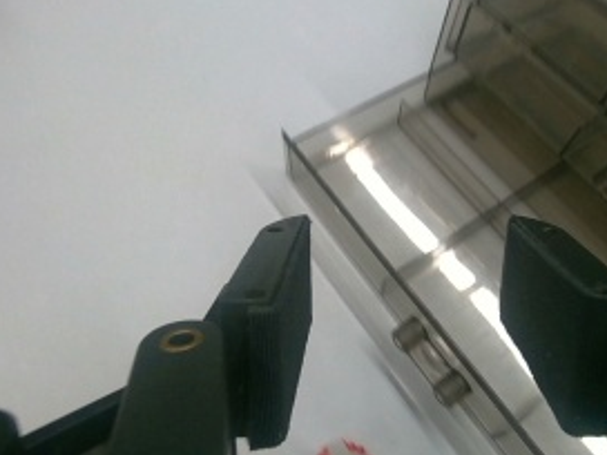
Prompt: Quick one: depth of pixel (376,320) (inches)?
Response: ~8.0 inches

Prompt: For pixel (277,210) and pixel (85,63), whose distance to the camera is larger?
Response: pixel (85,63)

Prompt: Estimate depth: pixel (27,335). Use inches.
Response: ~7.8 inches

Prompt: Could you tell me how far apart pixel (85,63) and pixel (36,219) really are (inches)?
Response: ~3.8 inches

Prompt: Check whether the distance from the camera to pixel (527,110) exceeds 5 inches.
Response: yes

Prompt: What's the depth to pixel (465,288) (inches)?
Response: ~8.2 inches

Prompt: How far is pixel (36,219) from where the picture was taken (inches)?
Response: ~8.8 inches

